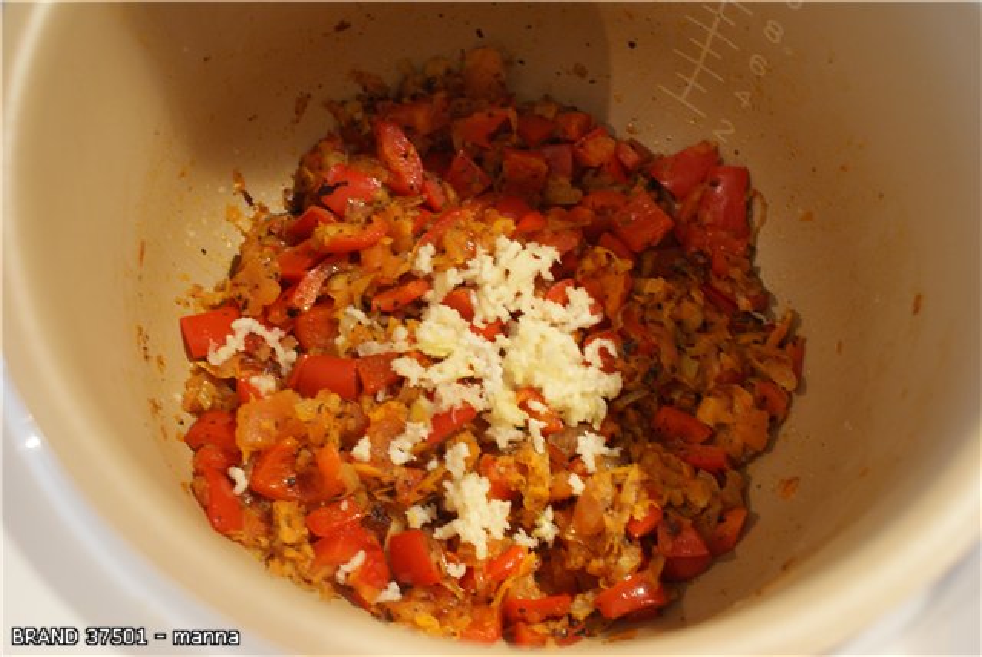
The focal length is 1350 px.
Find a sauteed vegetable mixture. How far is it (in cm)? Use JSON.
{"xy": [488, 367], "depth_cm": 40.4}
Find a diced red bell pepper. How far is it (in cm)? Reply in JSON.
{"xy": [631, 596], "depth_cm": 37.6}
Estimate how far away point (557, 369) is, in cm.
40.2
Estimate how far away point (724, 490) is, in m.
0.399
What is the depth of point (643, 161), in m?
0.452
